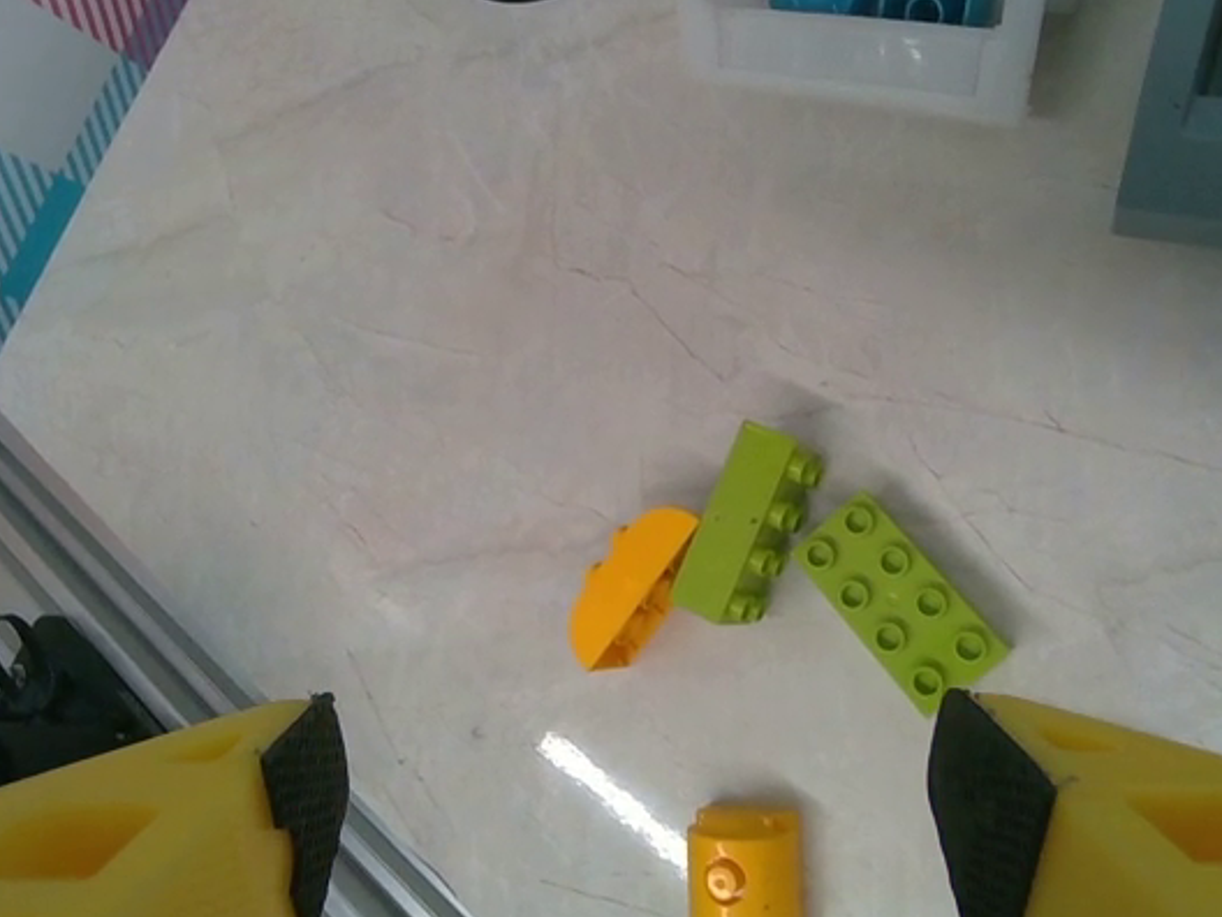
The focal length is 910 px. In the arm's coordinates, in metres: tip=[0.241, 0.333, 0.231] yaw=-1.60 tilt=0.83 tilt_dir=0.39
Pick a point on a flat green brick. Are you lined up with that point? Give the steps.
Flat green brick: at (903, 603)
Where the gripper would land if lowered straight down: (909, 690)
Gap right in the picture: about 0.000 m
Gap up in the picture: about 0.025 m
Picture right, in the arm's axes = (cos(yaw), sin(yaw)) = (cos(-1.60), sin(-1.60)) = (-0.029, -1.000)
Picture up, in the arm's axes = (-sin(yaw), cos(yaw)) = (1.000, -0.029)
Move = gap right * picture right + gap up * picture up = 0.000 * (-0.029, -1.000) + 0.025 * (1.000, -0.029) = (0.025, -0.001) m
Goal = tip + move = (0.241, 0.333) + (0.025, -0.001) = (0.266, 0.332) m
Distance to move = sqrt(0.025^2 + (-0.001)^2) = 0.025 m
Lined up (within 0.02 m)? 0.025 >= 0.02, so no
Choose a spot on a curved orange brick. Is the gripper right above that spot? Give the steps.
Curved orange brick: at (632, 587)
Where the gripper would land if lowered straight down: (909, 690)
Gap right in the picture: about -0.084 m
Gap up in the picture: about 0.033 m
Picture right, in the arm's axes = (cos(yaw), sin(yaw)) = (cos(-1.60), sin(-1.60)) = (-0.029, -1.000)
Picture up, in the arm's axes = (-sin(yaw), cos(yaw)) = (1.000, -0.029)
Move = gap right * picture right + gap up * picture up = -0.084 * (-0.029, -1.000) + 0.033 * (1.000, -0.029) = (0.035, 0.083) m
Goal = tip + move = (0.241, 0.333) + (0.035, 0.083) = (0.276, 0.416) m
Distance to move = sqrt(0.035^2 + 0.083^2) = 0.090 m
Lined up (within 0.02 m)? 0.090 >= 0.02, so no
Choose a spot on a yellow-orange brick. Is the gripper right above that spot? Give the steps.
Yellow-orange brick: at (741, 885)
Where the gripper would land if lowered straight down: (909, 690)
Gap right in the picture: about -0.052 m
Gap up in the picture: about -0.056 m
Picture right, in the arm's axes = (cos(yaw), sin(yaw)) = (cos(-1.60), sin(-1.60)) = (-0.029, -1.000)
Picture up, in the arm's axes = (-sin(yaw), cos(yaw)) = (1.000, -0.029)
Move = gap right * picture right + gap up * picture up = -0.052 * (-0.029, -1.000) + (-0.056) * (1.000, -0.029) = (-0.054, 0.054) m
Goal = tip + move = (0.241, 0.333) + (-0.054, 0.054) = (0.187, 0.387) m
Distance to move = sqrt((-0.054)^2 + 0.054^2) = 0.076 m
Lined up (within 0.02 m)? 0.076 >= 0.02, so no
